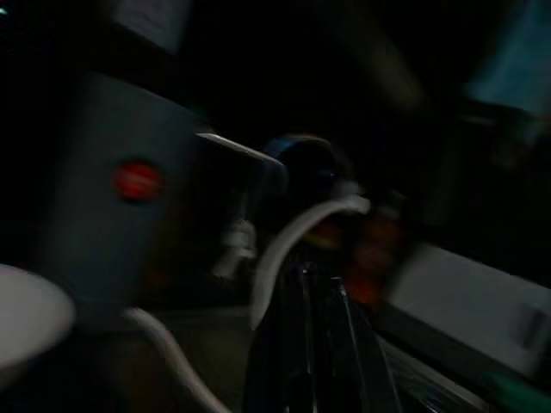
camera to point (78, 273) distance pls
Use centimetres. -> Looking through the camera, point (78, 273) is about 33.7 cm away.
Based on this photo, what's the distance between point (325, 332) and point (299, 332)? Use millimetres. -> The distance separating point (325, 332) and point (299, 332) is roughly 6 mm.
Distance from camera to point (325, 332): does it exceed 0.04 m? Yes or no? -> yes
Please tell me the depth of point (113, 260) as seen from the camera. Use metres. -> Relative to the camera, point (113, 260) sits at a depth of 0.351 m.
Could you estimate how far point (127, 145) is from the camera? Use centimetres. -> Point (127, 145) appears at a camera distance of 32.6 cm.
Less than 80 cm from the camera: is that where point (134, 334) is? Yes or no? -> yes
